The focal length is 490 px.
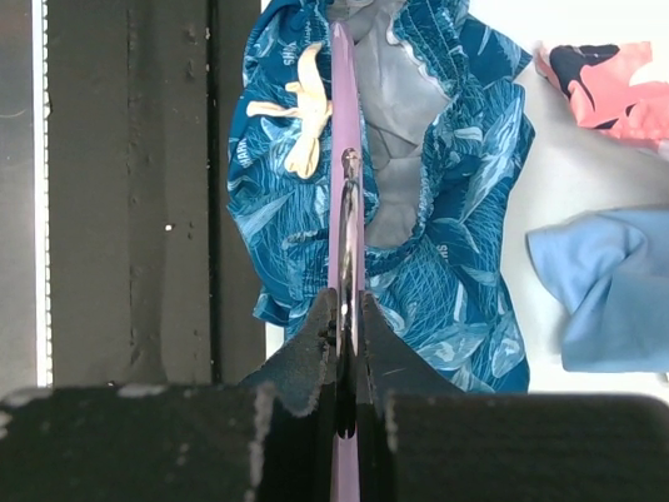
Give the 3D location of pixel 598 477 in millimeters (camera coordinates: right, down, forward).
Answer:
(17, 14, 30)

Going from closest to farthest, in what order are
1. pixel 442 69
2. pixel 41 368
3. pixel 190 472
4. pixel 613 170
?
pixel 190 472, pixel 442 69, pixel 41 368, pixel 613 170

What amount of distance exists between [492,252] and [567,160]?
0.130m

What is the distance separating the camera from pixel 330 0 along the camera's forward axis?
34.9 cm

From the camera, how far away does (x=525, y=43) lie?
41.6 cm

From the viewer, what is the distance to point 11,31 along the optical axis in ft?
1.216

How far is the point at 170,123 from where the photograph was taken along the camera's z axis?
0.385 meters

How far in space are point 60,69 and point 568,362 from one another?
1.501ft

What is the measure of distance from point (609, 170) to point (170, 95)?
0.381 metres

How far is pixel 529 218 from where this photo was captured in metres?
0.419

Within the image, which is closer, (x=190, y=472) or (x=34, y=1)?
(x=190, y=472)

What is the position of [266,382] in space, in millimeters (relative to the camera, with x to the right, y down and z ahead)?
(-11, 21, 80)

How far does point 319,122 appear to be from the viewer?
35.2cm

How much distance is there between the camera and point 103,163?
379 millimetres

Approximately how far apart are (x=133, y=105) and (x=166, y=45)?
5.4cm

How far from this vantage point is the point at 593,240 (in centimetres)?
39.7

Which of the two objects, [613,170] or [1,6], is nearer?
[1,6]

